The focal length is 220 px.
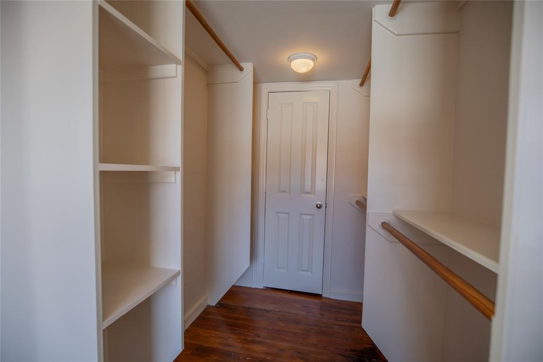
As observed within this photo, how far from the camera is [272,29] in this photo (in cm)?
141

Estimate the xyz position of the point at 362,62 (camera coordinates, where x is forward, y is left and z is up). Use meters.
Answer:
(1.82, -0.76, 0.99)

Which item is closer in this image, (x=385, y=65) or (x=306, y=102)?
(x=385, y=65)

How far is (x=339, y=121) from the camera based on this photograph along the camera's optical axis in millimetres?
2230

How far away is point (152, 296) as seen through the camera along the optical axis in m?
1.03

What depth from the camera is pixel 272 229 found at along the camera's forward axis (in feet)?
7.87

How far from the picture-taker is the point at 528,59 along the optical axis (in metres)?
0.45

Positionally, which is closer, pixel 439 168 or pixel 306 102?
pixel 439 168

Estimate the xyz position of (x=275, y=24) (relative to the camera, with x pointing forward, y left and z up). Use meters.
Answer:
(1.36, -0.02, 0.98)

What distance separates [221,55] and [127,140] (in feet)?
3.80

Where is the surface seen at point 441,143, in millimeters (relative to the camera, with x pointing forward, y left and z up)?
(1151, -903, 201)

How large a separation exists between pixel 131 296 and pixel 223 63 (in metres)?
1.87

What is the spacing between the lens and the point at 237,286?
8.05ft

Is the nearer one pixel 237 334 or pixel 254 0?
pixel 254 0

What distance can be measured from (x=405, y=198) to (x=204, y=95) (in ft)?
5.88

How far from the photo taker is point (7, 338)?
70 centimetres

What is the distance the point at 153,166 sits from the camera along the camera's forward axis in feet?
2.67

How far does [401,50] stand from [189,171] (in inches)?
64.5

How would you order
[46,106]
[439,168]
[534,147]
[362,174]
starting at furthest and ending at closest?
[362,174]
[439,168]
[46,106]
[534,147]

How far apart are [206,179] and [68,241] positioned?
1430 mm

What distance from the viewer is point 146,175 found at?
100 centimetres

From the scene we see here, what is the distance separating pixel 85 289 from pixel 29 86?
623mm

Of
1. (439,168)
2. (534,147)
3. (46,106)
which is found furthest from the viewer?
(439,168)
